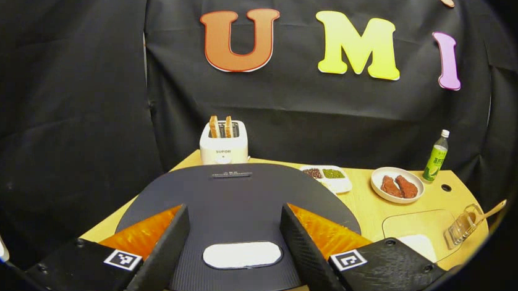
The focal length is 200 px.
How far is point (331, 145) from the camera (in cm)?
72.9
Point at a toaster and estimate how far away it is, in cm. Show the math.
Location: (225, 150)
Edges: (200, 145), (247, 140)
Apparent size = √((247 - 200)² + (145 - 140)²) = 47 px
Real size ≈ 12.8 cm
Depth = focal length · real size / apparent size = 200 · 12.8 / 47 = 54.5 cm
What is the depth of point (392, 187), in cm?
45.4
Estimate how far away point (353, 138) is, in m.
0.70
